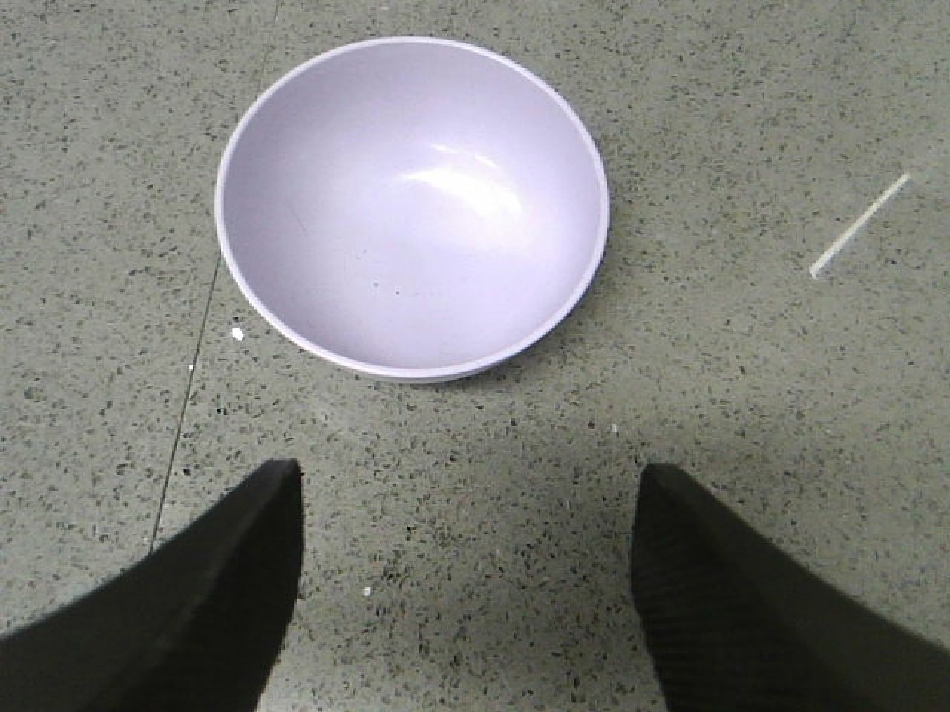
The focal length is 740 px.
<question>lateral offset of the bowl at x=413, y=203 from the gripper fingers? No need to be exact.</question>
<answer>2 centimeters left</answer>
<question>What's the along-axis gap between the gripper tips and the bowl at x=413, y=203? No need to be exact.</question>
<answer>approximately 20 centimeters</answer>
